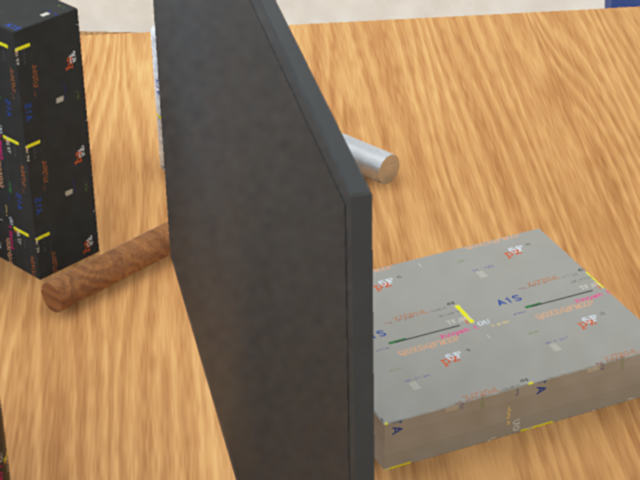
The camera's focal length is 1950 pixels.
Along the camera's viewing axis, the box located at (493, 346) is 1.38 meters out.
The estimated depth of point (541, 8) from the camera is 4.01 meters.
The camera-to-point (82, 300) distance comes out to 1.51 meters.
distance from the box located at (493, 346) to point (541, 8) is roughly 2.71 meters
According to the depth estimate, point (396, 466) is 1.32 meters from the camera.
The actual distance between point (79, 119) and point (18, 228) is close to 0.10 meters.
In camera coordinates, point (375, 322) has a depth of 1.41 meters.
